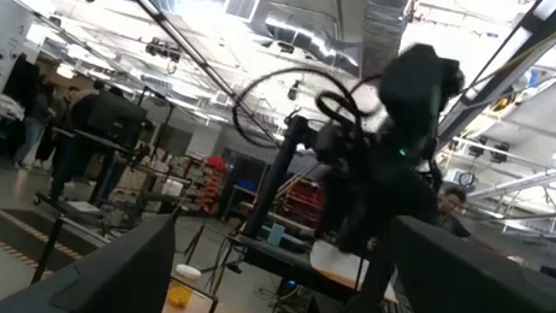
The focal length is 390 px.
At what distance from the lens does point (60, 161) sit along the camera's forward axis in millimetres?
3373

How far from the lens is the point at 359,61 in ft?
11.620

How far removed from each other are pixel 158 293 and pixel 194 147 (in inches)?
188.41

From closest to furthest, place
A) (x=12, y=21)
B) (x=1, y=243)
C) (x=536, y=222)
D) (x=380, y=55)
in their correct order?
(x=1, y=243), (x=380, y=55), (x=12, y=21), (x=536, y=222)

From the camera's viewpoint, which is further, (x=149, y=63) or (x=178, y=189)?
(x=149, y=63)

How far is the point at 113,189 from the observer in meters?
3.580

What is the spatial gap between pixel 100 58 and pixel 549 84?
4682mm

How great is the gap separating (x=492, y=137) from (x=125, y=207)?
12.936 ft

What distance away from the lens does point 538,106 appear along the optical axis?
365.3 cm

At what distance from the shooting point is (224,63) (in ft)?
15.174

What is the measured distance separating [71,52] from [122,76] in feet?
2.220

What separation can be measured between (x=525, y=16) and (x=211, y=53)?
3243 millimetres

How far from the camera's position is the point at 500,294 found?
0.070m

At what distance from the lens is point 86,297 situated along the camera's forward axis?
0.060m

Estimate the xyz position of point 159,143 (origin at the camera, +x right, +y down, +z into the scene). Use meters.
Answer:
(-1.467, -0.155, 4.722)

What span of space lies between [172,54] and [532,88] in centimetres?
368.5

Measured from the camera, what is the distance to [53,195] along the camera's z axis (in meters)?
3.369

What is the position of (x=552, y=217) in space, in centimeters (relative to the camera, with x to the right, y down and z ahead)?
(311.7, 69.4, 461.7)

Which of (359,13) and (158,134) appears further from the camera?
(158,134)

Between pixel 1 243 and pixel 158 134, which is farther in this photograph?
pixel 158 134

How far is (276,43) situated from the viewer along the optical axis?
12.079 feet

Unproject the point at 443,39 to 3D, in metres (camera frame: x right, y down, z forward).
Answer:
(1.282, -0.914, 3.142)

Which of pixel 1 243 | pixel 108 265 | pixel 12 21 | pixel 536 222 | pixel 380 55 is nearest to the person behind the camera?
pixel 108 265
